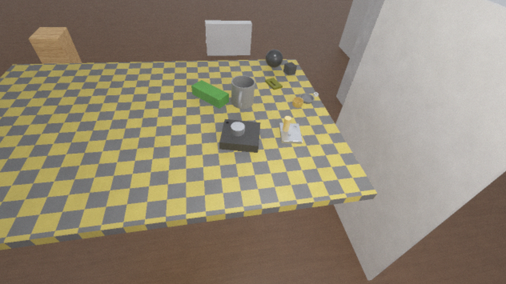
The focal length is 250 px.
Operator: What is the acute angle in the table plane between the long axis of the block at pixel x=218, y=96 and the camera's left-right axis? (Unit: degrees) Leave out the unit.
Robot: 36
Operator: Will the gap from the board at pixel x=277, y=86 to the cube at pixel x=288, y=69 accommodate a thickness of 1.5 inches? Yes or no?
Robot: yes
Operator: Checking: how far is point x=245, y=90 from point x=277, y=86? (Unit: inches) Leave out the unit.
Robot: 7.8
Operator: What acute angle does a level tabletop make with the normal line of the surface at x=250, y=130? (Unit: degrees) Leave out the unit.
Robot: 90
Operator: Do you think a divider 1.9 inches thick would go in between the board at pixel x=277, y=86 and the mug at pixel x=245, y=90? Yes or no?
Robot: yes
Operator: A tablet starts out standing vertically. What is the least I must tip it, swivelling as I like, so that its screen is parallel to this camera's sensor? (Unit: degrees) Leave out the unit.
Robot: 45
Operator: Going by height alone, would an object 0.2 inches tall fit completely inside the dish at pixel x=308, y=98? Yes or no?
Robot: yes
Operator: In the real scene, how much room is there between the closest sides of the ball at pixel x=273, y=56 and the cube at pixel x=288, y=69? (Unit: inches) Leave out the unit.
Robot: 0.7
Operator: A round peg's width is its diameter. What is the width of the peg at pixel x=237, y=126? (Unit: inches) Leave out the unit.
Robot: 1.5
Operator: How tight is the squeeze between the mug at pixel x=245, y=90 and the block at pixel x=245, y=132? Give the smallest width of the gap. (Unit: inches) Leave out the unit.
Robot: 2.3
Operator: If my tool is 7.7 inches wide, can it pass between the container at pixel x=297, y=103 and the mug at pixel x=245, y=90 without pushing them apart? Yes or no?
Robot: no
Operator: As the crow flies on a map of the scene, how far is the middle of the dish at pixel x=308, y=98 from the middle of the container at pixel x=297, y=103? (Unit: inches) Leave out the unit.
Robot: 2.0
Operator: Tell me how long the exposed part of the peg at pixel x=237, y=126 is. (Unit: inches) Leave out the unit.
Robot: 0.8
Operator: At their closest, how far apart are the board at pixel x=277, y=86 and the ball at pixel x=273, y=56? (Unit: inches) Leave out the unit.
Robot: 2.8
